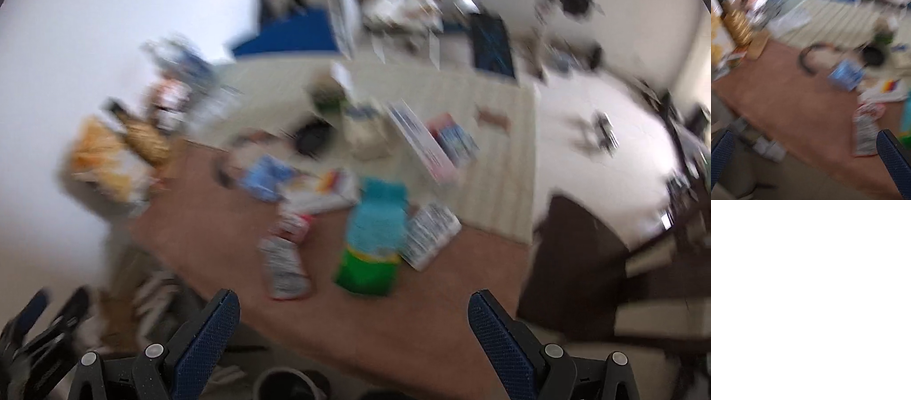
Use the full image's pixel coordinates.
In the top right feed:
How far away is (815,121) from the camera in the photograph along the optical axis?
48.3 centimetres

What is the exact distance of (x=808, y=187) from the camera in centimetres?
100.5

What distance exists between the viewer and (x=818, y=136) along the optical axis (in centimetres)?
45.9

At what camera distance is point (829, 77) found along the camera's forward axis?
54.7 centimetres

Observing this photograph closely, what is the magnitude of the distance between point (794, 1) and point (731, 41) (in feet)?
1.386

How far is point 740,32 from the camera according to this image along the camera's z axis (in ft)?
2.000

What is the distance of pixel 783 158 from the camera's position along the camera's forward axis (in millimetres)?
1122

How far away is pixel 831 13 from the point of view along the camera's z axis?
0.727 m

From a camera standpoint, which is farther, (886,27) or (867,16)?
(867,16)

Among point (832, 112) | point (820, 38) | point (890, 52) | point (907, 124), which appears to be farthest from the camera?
point (820, 38)

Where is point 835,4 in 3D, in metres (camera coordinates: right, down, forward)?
(0.127, -0.473, 0.762)

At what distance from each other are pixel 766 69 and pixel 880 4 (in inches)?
50.05

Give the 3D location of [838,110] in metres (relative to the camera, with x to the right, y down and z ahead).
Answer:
(0.079, 0.032, 0.487)

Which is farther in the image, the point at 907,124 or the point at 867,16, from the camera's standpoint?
the point at 867,16

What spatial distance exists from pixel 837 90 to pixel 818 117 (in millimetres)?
104

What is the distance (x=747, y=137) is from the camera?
1.128m

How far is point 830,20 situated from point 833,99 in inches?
15.56
